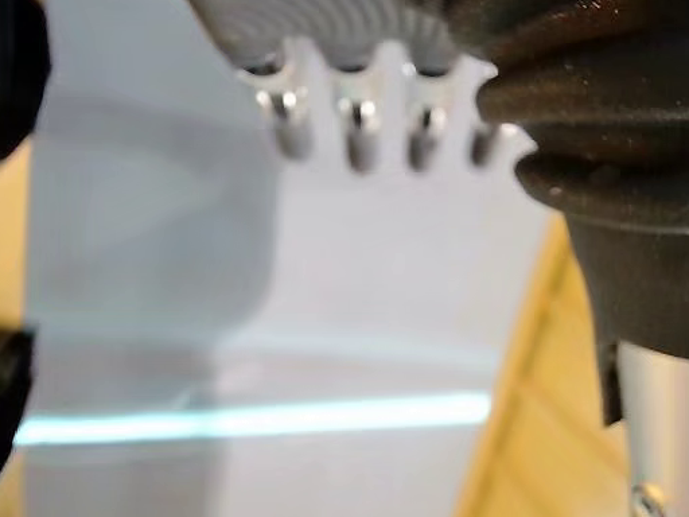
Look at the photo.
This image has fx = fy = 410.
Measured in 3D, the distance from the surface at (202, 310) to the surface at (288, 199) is 26.3 centimetres.
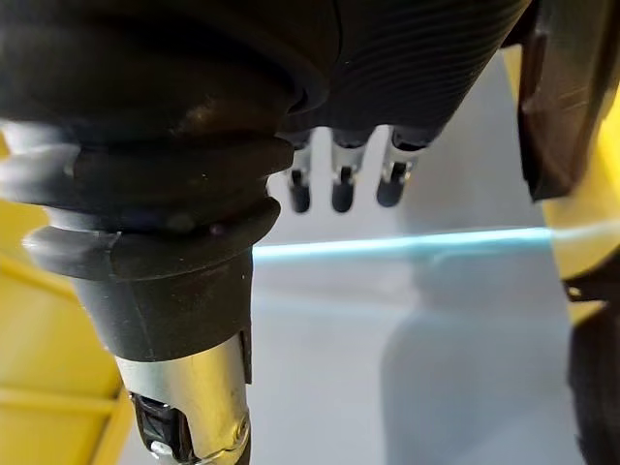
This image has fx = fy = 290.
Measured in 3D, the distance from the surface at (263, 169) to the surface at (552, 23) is 24.3 centimetres.
